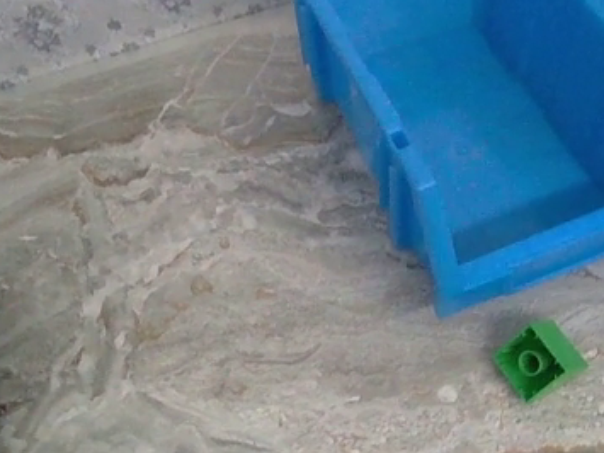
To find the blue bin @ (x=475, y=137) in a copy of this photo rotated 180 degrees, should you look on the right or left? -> left
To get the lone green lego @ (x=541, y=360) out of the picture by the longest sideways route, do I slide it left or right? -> left
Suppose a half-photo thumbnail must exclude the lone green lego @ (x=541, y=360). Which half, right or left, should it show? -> left
